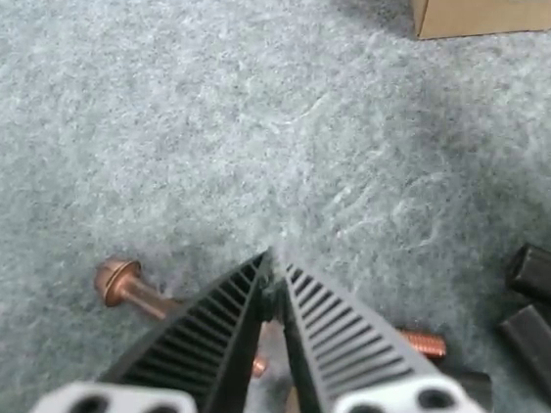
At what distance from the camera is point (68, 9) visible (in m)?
0.243

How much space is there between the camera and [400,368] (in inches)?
3.22

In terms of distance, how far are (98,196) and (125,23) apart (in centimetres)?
9.7

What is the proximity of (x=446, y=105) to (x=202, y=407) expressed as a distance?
0.527ft

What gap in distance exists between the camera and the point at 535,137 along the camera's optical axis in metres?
0.177

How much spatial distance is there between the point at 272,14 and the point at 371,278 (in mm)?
140

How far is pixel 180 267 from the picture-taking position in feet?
0.600

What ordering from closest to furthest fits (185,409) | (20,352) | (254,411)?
1. (185,409)
2. (254,411)
3. (20,352)

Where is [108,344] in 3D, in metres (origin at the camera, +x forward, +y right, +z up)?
(0.177, -0.066, -0.054)

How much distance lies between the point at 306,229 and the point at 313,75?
7.5cm

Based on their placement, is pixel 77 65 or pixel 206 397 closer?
pixel 206 397

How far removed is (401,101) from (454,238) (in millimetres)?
65

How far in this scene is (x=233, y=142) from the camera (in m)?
0.199

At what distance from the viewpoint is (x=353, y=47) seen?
20.6cm

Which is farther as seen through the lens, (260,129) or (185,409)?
(260,129)

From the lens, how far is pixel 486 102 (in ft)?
0.609

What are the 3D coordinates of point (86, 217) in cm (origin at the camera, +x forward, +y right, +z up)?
(19.7, -8.3, -0.5)

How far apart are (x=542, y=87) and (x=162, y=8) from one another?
18.7 centimetres

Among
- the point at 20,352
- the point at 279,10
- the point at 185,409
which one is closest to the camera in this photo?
the point at 185,409

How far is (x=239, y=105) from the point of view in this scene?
205 mm

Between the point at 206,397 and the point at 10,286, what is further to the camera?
the point at 10,286

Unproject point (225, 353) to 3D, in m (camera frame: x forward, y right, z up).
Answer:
(0.092, -0.010, -0.030)

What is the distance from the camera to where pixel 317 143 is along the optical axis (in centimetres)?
19.2
